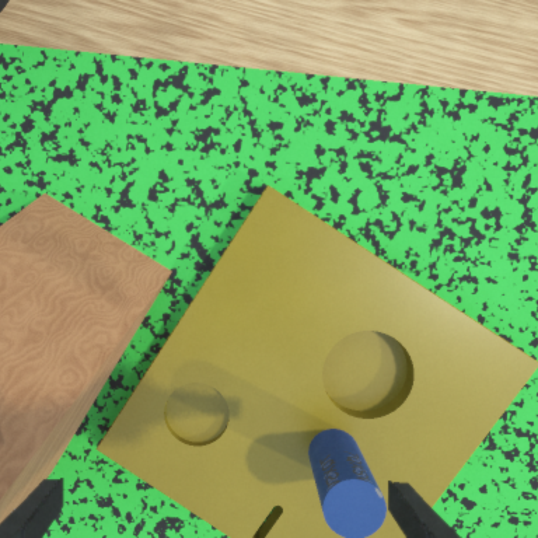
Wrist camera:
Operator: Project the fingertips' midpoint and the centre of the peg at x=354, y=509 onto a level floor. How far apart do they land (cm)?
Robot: roughly 5.8 cm
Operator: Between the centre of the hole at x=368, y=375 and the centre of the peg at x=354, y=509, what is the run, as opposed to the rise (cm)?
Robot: roughly 4.4 cm
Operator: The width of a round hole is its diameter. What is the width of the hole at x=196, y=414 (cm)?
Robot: roughly 3.4 cm
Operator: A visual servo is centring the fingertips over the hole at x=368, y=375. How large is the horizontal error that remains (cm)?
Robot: roughly 6.9 cm
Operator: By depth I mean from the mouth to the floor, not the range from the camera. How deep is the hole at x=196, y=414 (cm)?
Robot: roughly 0.4 cm
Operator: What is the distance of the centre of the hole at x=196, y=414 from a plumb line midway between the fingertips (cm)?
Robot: roughly 2.2 cm
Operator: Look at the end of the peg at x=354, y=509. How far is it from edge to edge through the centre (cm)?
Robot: roughly 2.6 cm
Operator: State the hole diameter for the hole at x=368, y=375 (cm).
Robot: roughly 4.6 cm
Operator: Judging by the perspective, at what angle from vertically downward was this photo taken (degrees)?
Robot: roughly 5 degrees
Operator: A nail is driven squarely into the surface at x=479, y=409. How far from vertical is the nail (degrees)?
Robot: roughly 0 degrees
